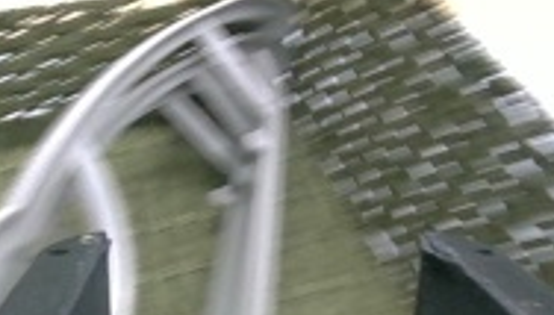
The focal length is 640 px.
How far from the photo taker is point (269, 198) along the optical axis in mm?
295

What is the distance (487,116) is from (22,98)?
21.4 centimetres

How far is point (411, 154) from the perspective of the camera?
27.6 cm

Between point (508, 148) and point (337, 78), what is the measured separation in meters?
0.11

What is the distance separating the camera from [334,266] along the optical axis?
0.973ft

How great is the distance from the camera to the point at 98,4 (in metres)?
0.30

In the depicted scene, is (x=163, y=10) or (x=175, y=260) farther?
(x=163, y=10)

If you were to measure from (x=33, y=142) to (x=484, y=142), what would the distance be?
0.21 meters

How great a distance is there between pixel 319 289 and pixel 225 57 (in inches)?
4.51

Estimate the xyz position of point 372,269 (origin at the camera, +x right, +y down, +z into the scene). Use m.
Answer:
(0.044, 0.052, 0.300)

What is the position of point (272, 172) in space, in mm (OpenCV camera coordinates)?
(-3, 7, 303)

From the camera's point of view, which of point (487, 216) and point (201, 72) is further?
point (201, 72)

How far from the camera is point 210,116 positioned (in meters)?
0.32

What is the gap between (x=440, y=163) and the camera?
0.856 feet

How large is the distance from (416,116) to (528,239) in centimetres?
7.0

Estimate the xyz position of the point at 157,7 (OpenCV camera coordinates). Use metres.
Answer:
(-0.058, -0.072, 0.315)

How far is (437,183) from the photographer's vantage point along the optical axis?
0.864 feet

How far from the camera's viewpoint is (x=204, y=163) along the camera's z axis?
328 millimetres

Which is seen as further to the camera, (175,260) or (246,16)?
(246,16)

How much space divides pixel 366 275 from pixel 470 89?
0.10 metres

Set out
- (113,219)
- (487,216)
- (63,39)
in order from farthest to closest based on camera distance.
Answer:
(63,39)
(487,216)
(113,219)

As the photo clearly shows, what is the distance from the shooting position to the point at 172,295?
26.8 cm

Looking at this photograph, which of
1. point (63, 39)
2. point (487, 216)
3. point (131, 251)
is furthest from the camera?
point (63, 39)
